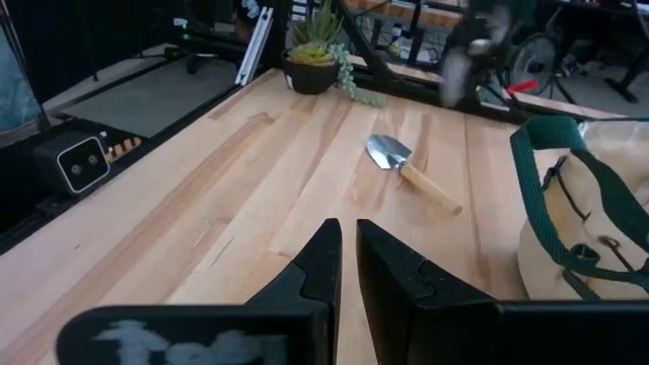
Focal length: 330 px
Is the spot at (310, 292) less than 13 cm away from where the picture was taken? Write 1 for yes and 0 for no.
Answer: 1
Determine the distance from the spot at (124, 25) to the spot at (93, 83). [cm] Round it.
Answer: 68
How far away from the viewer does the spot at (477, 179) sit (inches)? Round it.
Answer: 16
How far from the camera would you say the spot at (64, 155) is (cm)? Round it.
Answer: 28
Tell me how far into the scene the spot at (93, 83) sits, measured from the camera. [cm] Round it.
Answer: 235
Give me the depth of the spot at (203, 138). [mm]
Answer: 418
